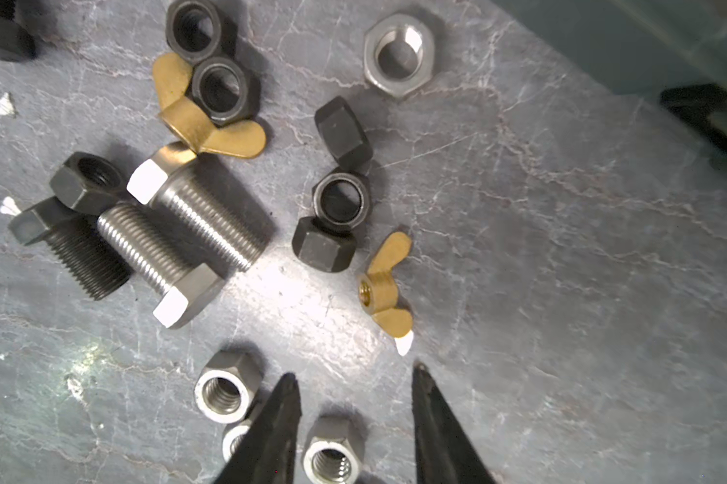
The distance between the lens and the brass wing nut @ <238, 140> is 0.12 m.
In the end effector frame, the vertical misalignment between the approach axis and the black hex nut @ <335, 120> is 0.06 m up.
Measured at the fingertips, my distance to the silver nut @ <228, 383> is 0.08 m.
